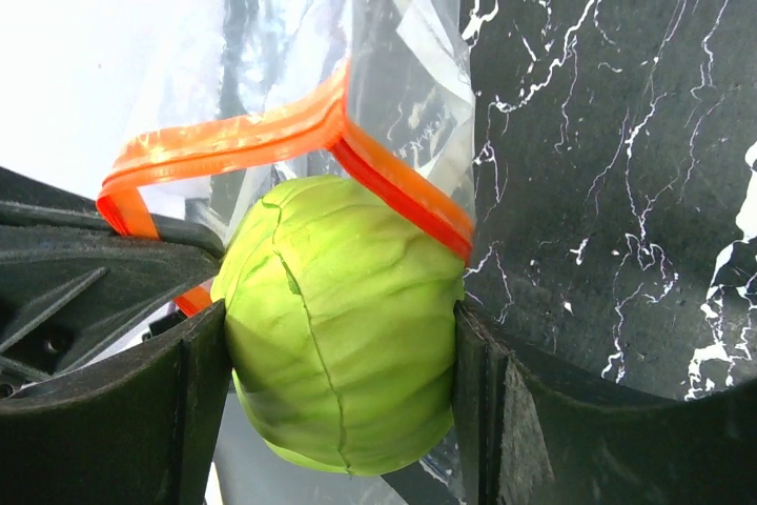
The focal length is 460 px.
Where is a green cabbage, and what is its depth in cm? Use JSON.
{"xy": [338, 284], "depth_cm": 11.4}
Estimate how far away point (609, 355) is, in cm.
26.0
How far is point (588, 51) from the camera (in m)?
0.253
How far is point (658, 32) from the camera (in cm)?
22.8
